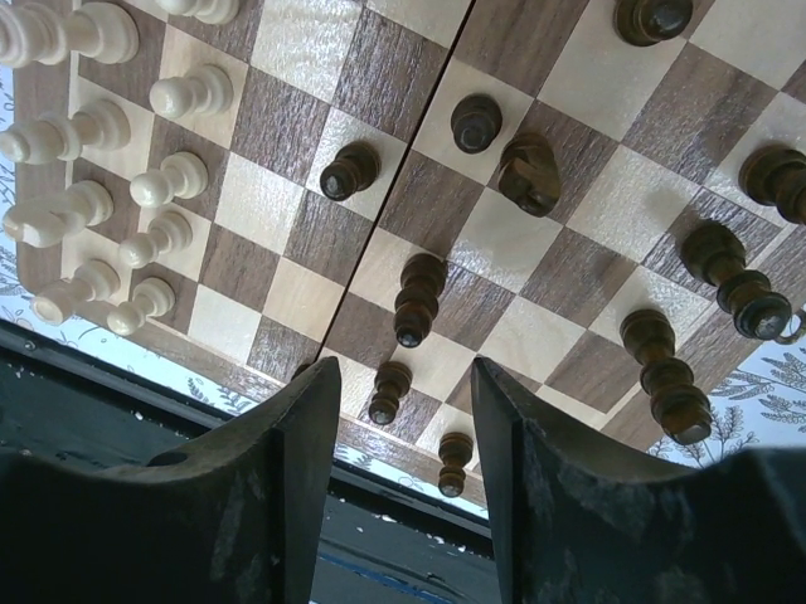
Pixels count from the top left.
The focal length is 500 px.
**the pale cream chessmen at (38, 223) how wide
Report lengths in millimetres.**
The width of the pale cream chessmen at (38, 223) is 16 millimeters.

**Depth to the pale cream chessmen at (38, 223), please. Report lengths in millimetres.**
Relative to the camera, the pale cream chessmen at (38, 223) sits at a depth of 167 millimeters.

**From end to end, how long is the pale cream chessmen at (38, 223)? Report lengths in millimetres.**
The physical length of the pale cream chessmen at (38, 223) comes to roughly 38 millimeters.

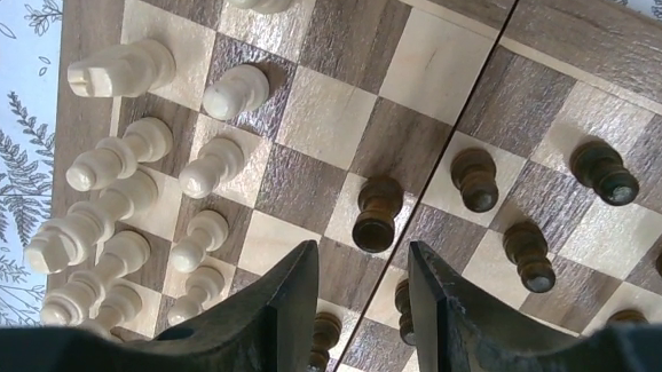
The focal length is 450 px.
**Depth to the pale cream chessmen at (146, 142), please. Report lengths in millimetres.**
Relative to the camera, the pale cream chessmen at (146, 142) sits at a depth of 160 millimeters.

